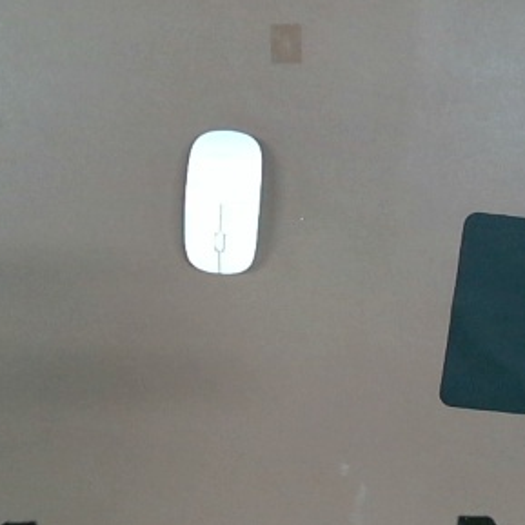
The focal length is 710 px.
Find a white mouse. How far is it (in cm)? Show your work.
Position in the image: (224, 175)
Endpoints: (219, 273), (226, 132)
Size in the image = sqrt((226 - 219)**2 + (273 - 132)**2) = 141 px
Physical size ~ 11.2 cm
Depth = focal length * physical size / size in the image = 710 * 11.2 / 141 = 56.4 cm
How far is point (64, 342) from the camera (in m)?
0.581
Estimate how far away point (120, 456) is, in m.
0.596
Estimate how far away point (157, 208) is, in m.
0.564
